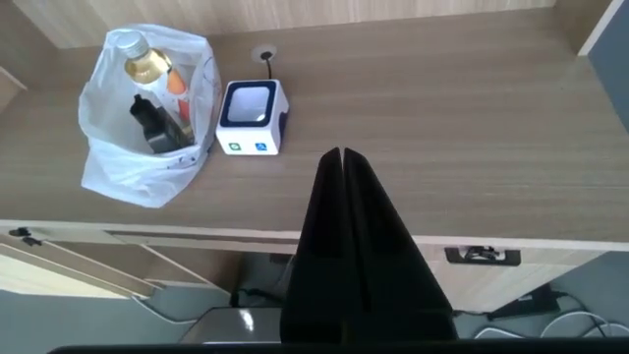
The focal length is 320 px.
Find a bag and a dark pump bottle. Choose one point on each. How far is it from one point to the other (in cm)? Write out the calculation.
Bag: at (136, 176), depth ≈ 47.2 cm
Dark pump bottle: at (164, 137), depth ≈ 46.7 cm
Difference across the image ≈ 7.3 cm
Depth difference = 47.2 - 46.7 = 0.5 cm
Total distance = sqrt(difference across the image^2 + depth difference^2) = sqrt(7.3^2 + 0.5^2) = 7.3 cm
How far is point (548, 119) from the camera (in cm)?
50.1
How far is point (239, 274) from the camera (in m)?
1.160
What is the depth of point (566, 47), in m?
0.565
